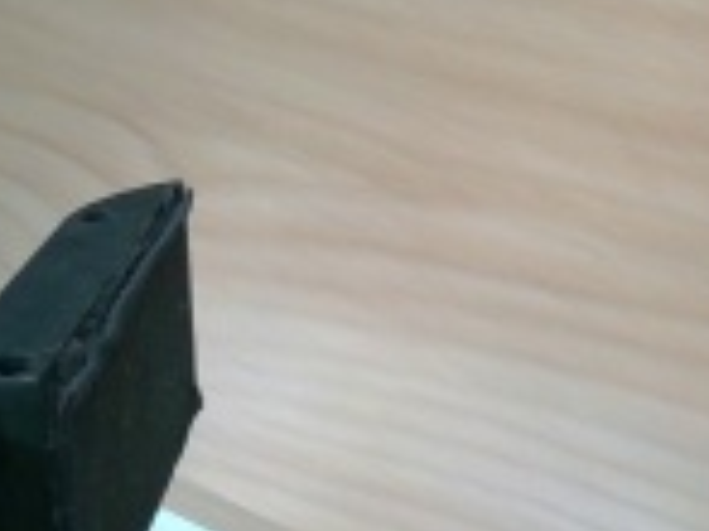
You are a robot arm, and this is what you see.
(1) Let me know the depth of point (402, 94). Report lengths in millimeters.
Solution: 229 mm
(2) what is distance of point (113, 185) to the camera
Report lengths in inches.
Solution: 9.3 in
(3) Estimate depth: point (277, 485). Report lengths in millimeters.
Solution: 182 mm
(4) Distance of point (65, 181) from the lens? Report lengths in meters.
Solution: 0.243 m
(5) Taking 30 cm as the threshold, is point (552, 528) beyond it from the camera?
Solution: No
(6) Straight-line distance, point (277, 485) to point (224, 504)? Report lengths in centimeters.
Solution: 1.0 cm
